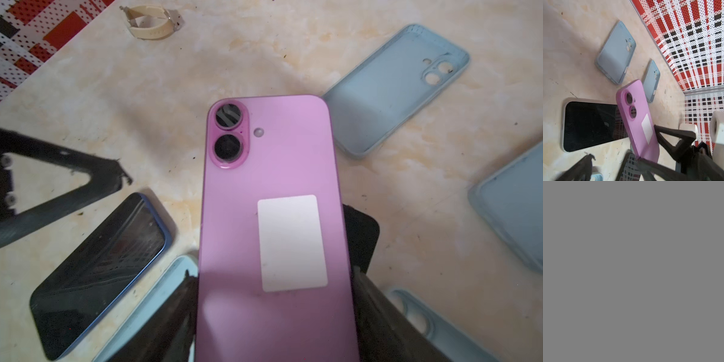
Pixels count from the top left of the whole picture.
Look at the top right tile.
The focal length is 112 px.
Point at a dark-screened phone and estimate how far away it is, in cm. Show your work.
Location: (587, 123)
Opposite edges: (583, 100), (595, 145)
Apparent size = √((595 − 583)² + (145 − 100)²) = 47 px
Real size ≈ 7.5 cm
Distance from the camera = focal length × real size / apparent size = 112 × 7.5 / 47 = 17.9 cm
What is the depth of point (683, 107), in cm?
79.8
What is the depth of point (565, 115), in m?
0.159
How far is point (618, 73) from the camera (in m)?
0.268
